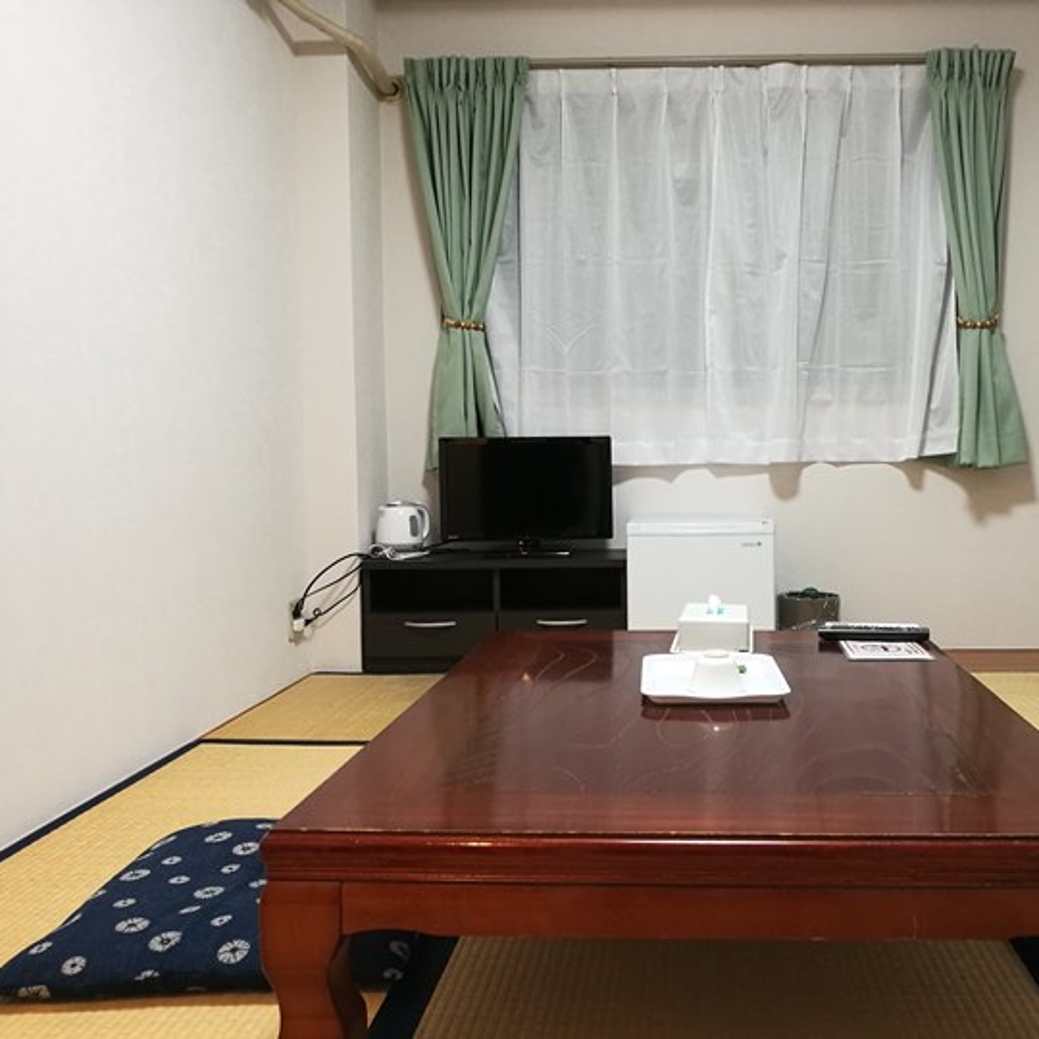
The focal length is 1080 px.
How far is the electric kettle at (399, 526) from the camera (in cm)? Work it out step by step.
Endpoints: (375, 526), (431, 526)
Actual span ≈ 19.5 cm
Span in the image = 431 - 375 = 56 px
Depth = focal length * actual span / span in the image = 1080 * 19.5 / 56 = 376.1 cm
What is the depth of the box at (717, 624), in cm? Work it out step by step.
Endpoints: (676, 626), (752, 626)
Actual span ≈ 14.1 cm
Span in the image = 752 - 676 = 76 px
Depth = focal length * actual span / span in the image = 1080 * 14.1 / 76 = 200.4 cm
